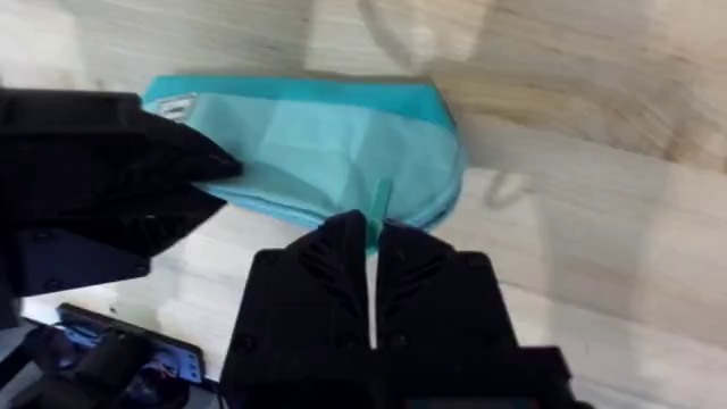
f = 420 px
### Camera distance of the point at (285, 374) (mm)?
Looks like 95 mm.

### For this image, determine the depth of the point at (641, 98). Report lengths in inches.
9.2 in or so.

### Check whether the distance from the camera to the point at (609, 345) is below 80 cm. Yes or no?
yes

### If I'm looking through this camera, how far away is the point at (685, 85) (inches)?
Depth: 8.8 in.

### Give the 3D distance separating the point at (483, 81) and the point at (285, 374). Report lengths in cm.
21.0 cm or so.

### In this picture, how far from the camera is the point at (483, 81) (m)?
Close to 0.250 m.

